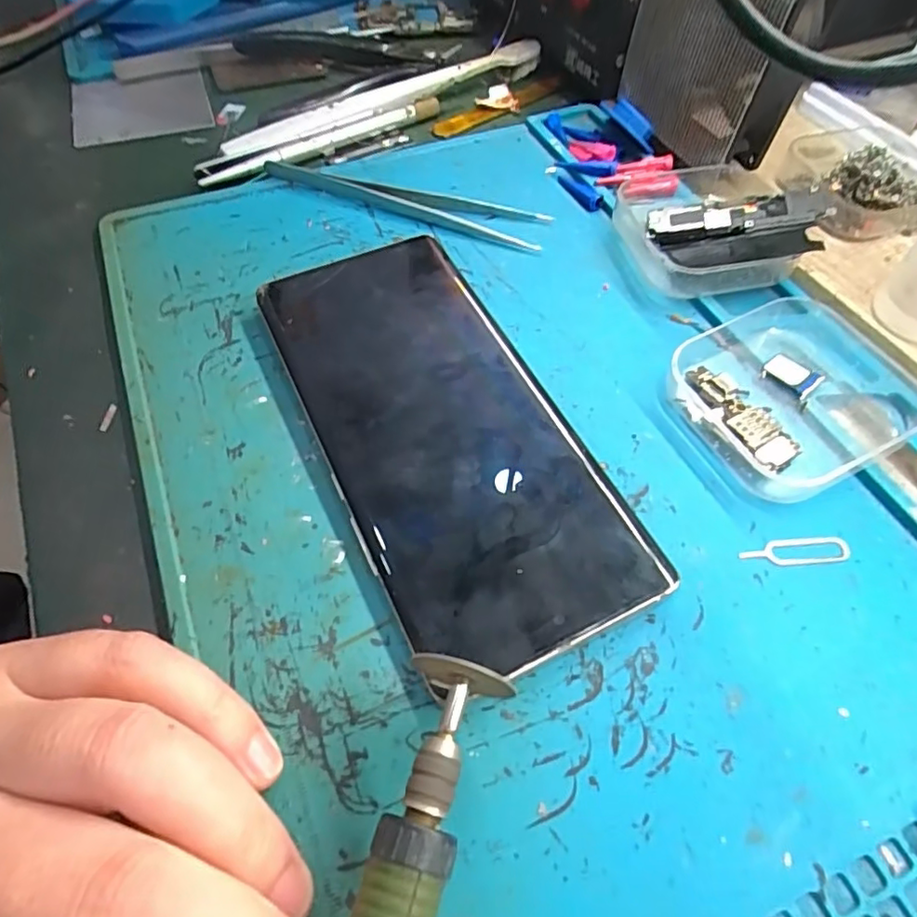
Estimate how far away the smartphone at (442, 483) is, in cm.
19.1
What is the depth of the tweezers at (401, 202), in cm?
26.1
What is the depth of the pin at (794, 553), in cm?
17.3
